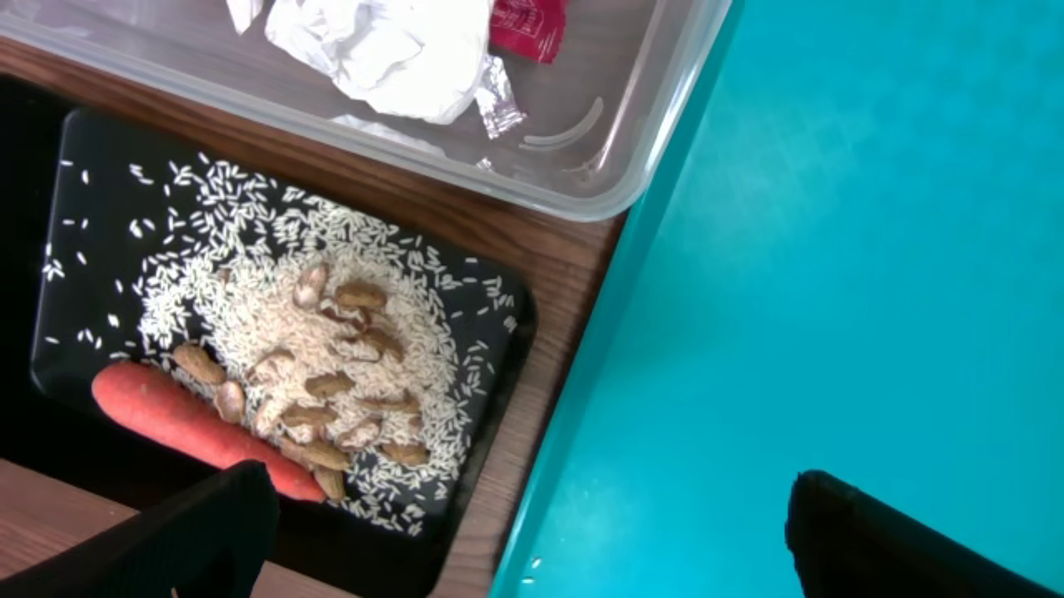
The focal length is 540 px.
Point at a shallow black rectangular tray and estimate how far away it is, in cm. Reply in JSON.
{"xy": [374, 562], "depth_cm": 29.4}
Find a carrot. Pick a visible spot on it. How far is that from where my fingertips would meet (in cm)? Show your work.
Where the fingertips would meet: pixel (529, 491), depth ≈ 9.5 cm
Carrot: pixel (142, 399), depth ≈ 27.8 cm
Forward = object depth - fingertip depth = 27.8 - 9.5 = 18.3 cm
Right of the fingertips ≈ -20.3 cm
Down from the fingertips ≈ 1.8 cm
Distance = sqrt(forward^2 + right^2 + down^2) = sqrt(18.3^2 + (-20.3)^2 + 1.8^2) = 27.4 cm
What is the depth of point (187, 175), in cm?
27.0
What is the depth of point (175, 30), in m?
0.256
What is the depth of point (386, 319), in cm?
27.2
